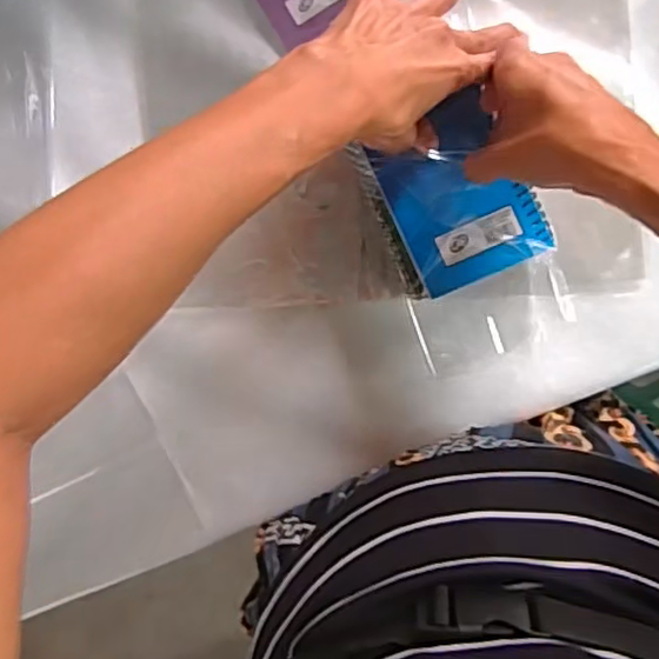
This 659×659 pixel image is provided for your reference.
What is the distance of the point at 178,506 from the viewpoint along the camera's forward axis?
0.544 metres

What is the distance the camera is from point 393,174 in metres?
0.433

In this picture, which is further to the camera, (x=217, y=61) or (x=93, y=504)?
(x=93, y=504)

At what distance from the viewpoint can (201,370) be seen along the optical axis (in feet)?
1.701

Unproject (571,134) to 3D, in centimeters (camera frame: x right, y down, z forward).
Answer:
(10.9, -8.9, 31.6)

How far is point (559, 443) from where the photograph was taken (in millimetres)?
427

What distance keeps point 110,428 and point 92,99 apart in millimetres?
245

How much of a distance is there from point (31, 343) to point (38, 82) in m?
0.346

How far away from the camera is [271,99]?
29.5 centimetres

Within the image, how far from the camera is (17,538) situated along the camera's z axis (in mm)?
215

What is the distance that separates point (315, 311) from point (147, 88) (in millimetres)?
202

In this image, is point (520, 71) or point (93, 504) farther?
point (93, 504)

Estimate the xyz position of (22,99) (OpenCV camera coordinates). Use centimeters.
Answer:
(-22.7, -17.0, 49.1)

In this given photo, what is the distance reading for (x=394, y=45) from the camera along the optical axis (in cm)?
34.1

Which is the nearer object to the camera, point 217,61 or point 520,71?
point 520,71

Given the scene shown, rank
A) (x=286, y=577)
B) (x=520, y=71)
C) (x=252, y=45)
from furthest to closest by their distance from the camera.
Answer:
(x=252, y=45) → (x=286, y=577) → (x=520, y=71)

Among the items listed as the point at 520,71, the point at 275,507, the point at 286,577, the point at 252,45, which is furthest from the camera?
the point at 275,507

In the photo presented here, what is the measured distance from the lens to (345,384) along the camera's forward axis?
51.2 cm

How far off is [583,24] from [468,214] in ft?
0.531

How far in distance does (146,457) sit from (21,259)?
1.094ft

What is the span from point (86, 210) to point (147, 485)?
346 mm

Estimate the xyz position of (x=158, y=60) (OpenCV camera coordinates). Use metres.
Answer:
(-0.124, -0.194, 0.481)

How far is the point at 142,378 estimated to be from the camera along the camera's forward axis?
0.519 metres
